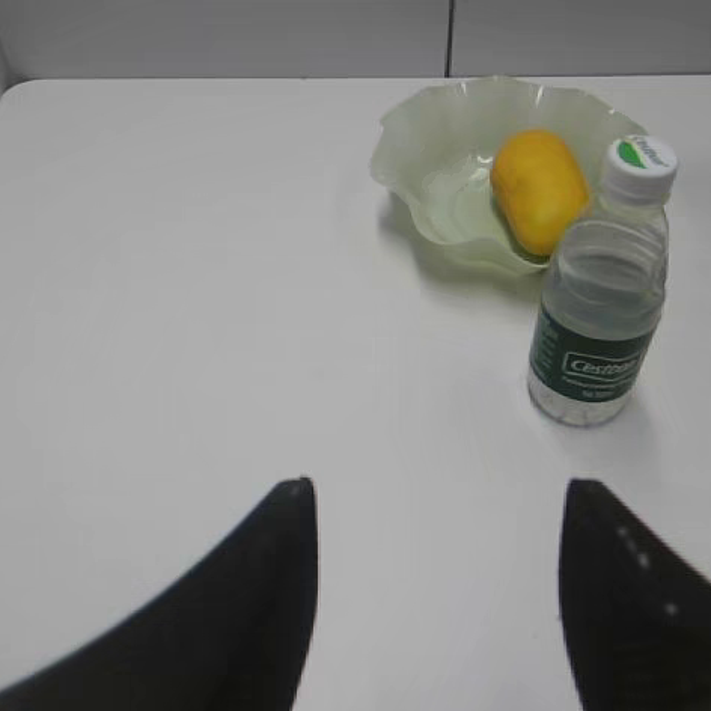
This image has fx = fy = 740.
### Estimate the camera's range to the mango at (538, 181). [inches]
about 20.0 inches

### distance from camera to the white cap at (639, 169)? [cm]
about 31.7 centimetres

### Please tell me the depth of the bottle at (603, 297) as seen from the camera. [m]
about 0.358 metres

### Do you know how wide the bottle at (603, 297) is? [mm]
about 57 millimetres

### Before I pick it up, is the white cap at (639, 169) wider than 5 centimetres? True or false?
false

